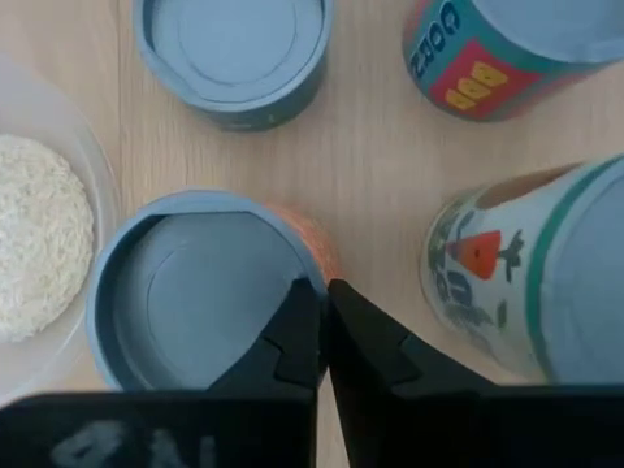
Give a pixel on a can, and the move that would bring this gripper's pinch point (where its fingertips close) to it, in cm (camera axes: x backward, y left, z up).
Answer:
(202, 306), offset (-0.3, 3.2, -0.1)

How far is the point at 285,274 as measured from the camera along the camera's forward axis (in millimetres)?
110

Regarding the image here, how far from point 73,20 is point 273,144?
135 mm

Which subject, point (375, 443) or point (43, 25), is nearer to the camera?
point (375, 443)

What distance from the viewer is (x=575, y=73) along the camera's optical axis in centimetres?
11.3

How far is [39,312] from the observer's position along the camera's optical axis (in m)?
0.19

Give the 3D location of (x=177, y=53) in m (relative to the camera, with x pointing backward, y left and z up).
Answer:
(-0.134, 0.044, 0.058)

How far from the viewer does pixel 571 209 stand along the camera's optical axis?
0.08m

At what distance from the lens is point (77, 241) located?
193 mm

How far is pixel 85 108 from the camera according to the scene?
0.661 ft

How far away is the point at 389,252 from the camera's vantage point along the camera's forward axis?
164 millimetres

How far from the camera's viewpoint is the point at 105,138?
19.7cm

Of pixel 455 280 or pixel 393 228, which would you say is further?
pixel 393 228

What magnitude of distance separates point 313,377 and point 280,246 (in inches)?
2.08

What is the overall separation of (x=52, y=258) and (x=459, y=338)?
18.5cm

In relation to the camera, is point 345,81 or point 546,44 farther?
point 345,81

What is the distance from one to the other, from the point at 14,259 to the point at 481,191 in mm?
207

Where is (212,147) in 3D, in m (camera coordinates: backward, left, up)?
(-0.163, 0.039, 0.034)
